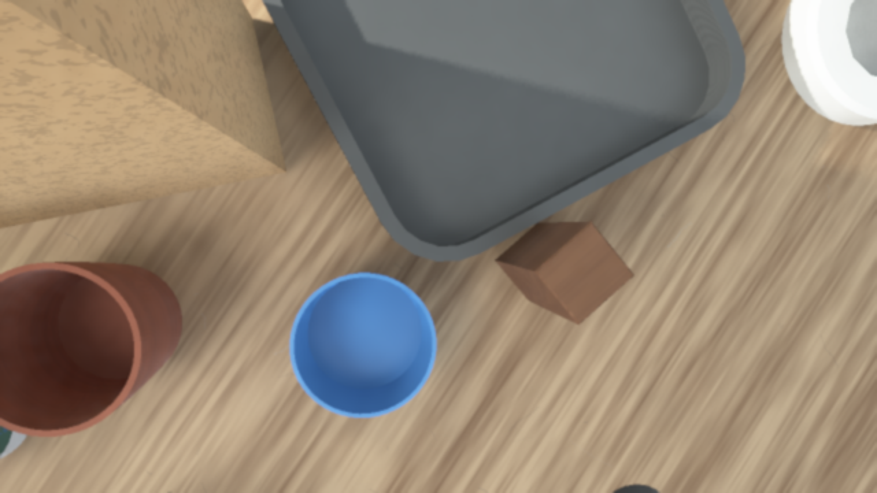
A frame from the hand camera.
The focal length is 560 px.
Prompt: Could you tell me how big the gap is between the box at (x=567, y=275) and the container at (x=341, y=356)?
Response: 42 millimeters

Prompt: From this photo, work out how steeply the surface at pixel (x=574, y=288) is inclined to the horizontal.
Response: 0°

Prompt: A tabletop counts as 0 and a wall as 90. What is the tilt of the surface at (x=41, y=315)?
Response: 85°

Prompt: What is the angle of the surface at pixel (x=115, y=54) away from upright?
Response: 0°

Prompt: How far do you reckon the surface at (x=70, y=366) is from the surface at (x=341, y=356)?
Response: 122 millimeters

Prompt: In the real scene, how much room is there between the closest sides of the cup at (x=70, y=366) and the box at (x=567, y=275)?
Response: 149 millimeters

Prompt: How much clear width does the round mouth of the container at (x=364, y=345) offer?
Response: 60 millimeters

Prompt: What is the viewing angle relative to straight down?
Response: 7°

